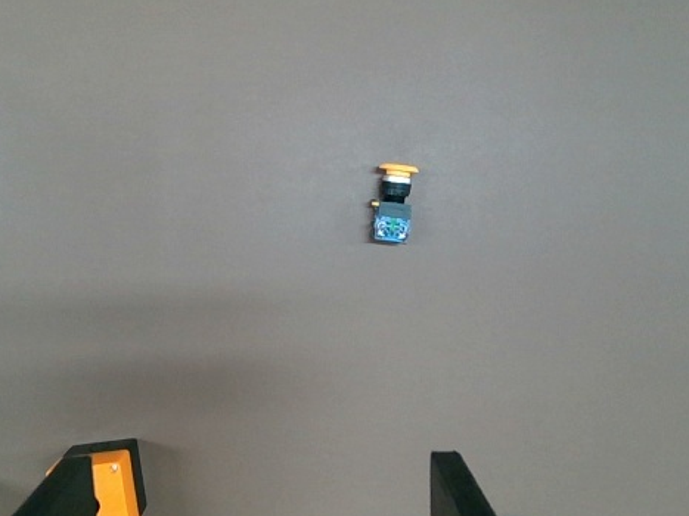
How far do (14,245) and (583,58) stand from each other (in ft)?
2.01

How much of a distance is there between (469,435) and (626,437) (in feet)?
0.55

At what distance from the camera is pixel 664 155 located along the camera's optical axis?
1.994 feet

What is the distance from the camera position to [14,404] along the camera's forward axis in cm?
57.0

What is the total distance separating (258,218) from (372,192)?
0.12m

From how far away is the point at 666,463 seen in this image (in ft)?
2.07

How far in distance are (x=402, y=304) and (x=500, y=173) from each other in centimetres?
16.8

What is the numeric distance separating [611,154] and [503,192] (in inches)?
4.62

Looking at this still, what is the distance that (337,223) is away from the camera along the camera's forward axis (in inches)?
23.05

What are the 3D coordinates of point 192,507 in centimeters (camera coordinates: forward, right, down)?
(59.4, -16.2, 26.6)

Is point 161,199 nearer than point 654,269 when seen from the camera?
Yes

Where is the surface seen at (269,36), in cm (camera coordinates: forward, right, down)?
(56.6, -7.6, -22.3)

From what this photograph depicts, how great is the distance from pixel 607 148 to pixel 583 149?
2.4cm

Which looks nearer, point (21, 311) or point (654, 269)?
point (21, 311)

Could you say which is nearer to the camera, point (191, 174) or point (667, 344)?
point (191, 174)

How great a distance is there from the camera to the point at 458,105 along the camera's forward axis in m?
0.59

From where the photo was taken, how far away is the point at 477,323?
60.5cm

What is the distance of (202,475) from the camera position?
59.3cm

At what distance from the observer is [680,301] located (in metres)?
0.62

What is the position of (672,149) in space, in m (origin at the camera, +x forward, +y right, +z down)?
(0.608, 0.335, -0.111)

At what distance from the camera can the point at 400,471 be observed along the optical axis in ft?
2.00
